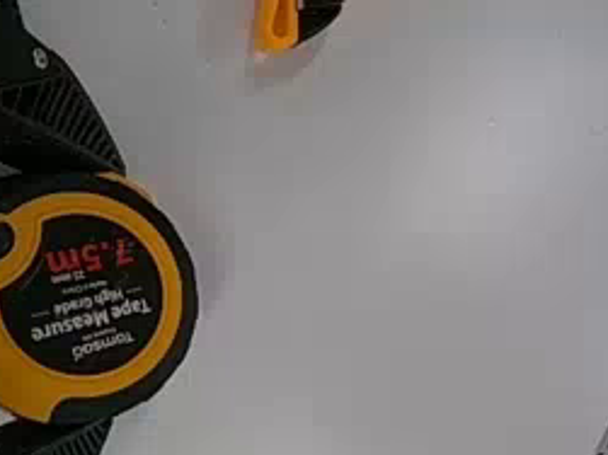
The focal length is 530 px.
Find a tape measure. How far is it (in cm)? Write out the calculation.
Location: (42, 260)
Edges: (35, 177), (35, 419)
Apparent size = 419 − 177 = 242 px
Actual size ≈ 6.5 cm
Distance = focal length × actual size / apparent size = 530 × 6.5 / 242 = 14.2 cm
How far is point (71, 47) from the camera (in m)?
0.174
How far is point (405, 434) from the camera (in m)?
0.276
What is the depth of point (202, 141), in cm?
20.0
